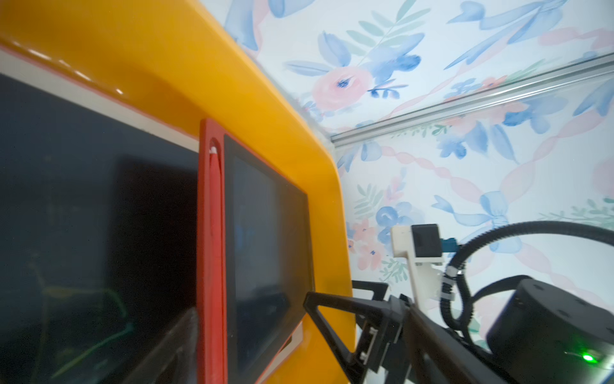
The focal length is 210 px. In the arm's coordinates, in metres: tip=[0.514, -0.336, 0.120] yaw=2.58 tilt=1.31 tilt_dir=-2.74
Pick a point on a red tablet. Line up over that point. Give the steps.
Red tablet: at (254, 267)
Going straight down, the gripper lands at: (219, 315)
Gap right in the picture ≈ 0.041 m
Gap up in the picture ≈ 0.029 m
Picture right, in the arm's axes = (cos(yaw), sin(yaw)) = (cos(2.58), sin(2.58)) = (-0.846, 0.533)
Picture up, in the arm's axes = (-sin(yaw), cos(yaw)) = (-0.533, -0.846)
Move = gap right × picture right + gap up × picture up = 0.041 × (-0.846, 0.533) + 0.029 × (-0.533, -0.846) = (-0.050, -0.003) m
Goal = tip + move = (0.514, -0.336) + (-0.050, -0.003) = (0.464, -0.339) m
Length of the move = √((-0.050)² + (-0.003)²) = 0.050 m
Lined up to begin with (within 0.02 m)? 0.050 ≥ 0.02, so no
